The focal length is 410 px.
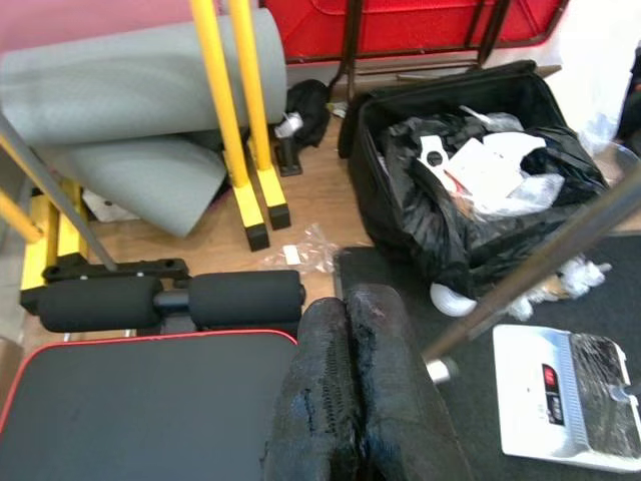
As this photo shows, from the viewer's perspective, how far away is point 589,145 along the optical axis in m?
1.123

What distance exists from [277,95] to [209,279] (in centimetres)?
59.4

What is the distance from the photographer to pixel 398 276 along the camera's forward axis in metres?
0.919

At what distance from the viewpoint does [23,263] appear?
91.9 centimetres

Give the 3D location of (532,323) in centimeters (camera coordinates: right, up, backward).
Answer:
(44.6, -18.0, -86.9)

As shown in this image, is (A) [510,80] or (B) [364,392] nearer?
(B) [364,392]

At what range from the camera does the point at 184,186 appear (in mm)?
890

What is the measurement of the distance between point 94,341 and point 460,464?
432mm

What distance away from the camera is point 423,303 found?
883 mm

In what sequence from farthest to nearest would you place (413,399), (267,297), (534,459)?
1. (534,459)
2. (267,297)
3. (413,399)

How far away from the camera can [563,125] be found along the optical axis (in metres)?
0.882

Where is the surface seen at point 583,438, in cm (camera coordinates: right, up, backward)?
(44.8, -34.4, -70.1)

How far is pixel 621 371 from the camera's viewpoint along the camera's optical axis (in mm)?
753

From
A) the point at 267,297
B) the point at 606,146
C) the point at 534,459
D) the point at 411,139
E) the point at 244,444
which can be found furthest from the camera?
the point at 606,146

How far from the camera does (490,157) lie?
871 mm

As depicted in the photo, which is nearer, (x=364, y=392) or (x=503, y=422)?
(x=364, y=392)

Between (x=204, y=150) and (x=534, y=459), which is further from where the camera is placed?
(x=204, y=150)

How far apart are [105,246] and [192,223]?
24.2 cm

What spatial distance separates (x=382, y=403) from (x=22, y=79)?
899mm

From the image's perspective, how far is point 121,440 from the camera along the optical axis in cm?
35.4

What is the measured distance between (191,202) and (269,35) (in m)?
0.394

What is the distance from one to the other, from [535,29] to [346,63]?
1.760 ft

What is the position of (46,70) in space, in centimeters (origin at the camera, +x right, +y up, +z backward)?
(-50.0, 30.4, -73.0)
